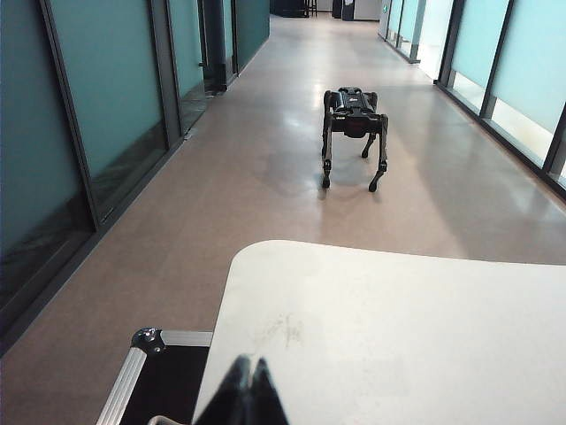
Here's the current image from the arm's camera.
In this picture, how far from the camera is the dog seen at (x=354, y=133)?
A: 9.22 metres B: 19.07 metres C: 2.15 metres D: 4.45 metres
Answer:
C
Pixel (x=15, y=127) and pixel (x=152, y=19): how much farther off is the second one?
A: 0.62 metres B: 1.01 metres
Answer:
B
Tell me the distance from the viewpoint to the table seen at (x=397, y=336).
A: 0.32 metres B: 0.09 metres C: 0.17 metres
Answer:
A
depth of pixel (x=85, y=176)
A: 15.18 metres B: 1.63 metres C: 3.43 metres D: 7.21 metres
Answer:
B
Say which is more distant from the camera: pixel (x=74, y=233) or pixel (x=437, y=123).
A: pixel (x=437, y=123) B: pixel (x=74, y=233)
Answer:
A
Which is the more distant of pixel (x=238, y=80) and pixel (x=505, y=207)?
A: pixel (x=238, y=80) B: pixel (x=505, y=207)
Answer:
A
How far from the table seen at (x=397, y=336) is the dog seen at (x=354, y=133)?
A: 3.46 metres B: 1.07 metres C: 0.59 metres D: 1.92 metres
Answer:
D
